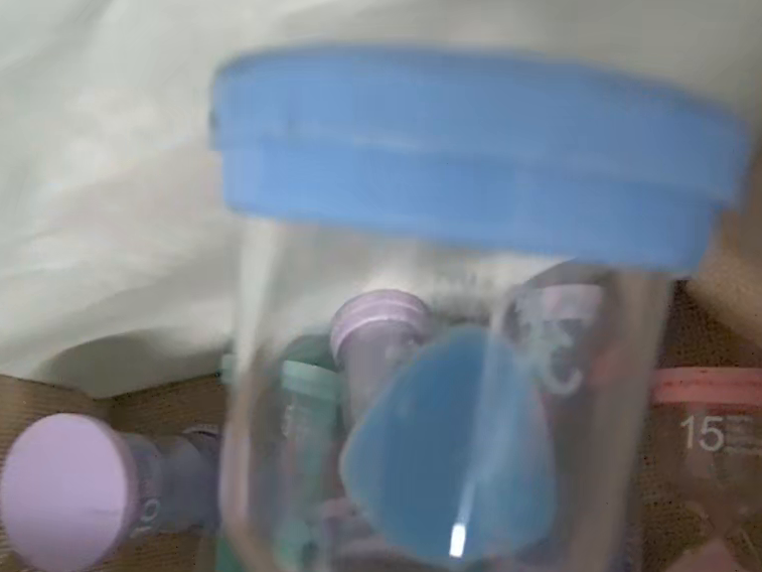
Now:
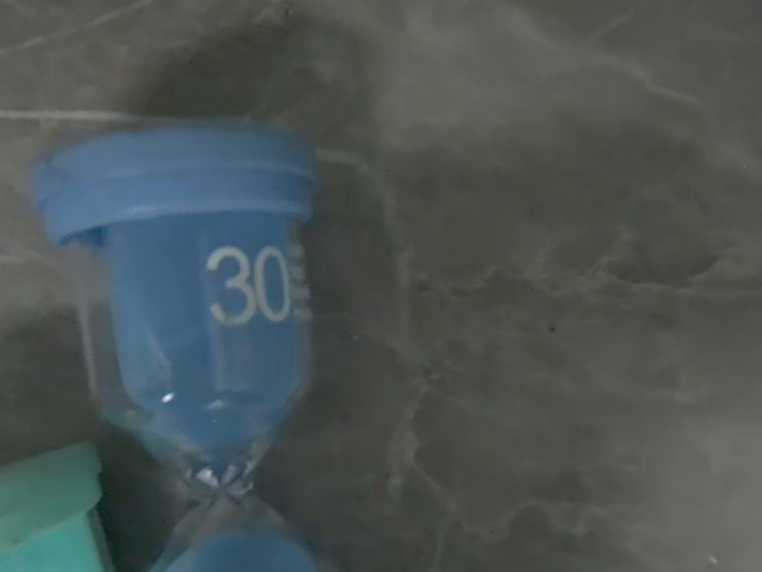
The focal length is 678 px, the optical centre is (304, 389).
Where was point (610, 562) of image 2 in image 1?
out of view
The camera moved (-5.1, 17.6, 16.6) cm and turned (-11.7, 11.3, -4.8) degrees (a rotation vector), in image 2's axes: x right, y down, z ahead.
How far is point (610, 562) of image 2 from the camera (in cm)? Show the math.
Same point in image 1: out of view, so can't triangulate
Depth ≈ 13.0 cm
